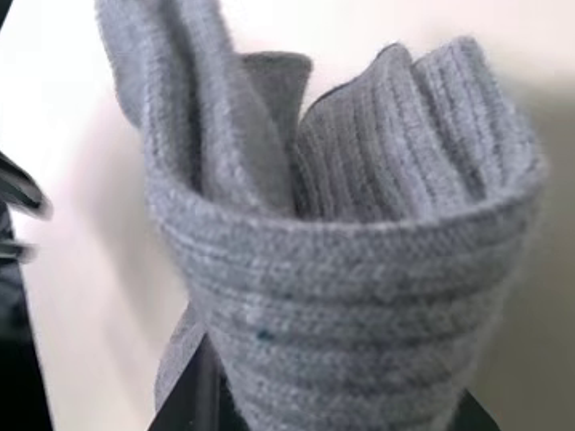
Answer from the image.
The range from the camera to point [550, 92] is 11.7 centimeters.
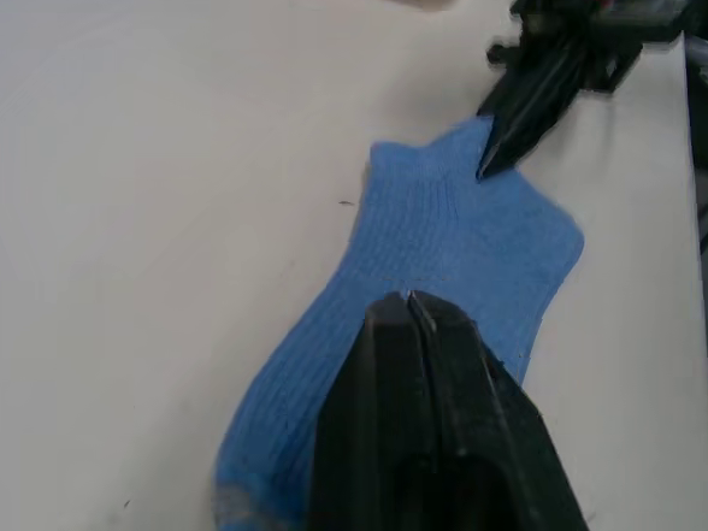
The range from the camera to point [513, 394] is 6.6 centimeters.
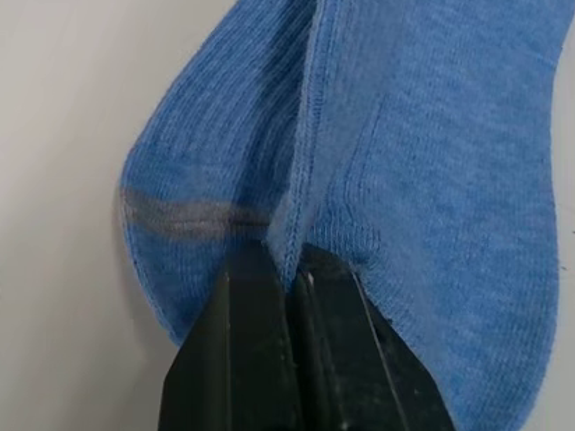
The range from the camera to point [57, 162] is 11.5 centimeters.
